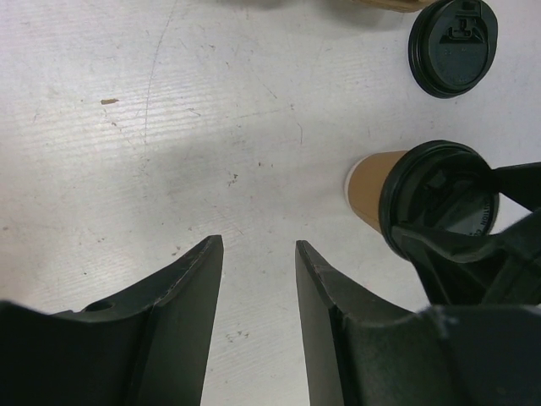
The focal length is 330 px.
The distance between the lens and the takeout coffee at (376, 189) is 241 millimetres.
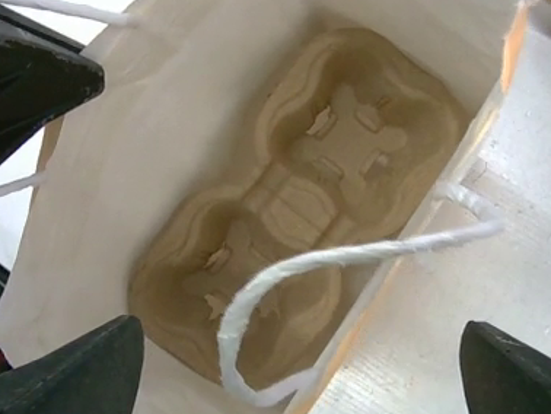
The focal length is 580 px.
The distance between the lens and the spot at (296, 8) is 306 millimetres.
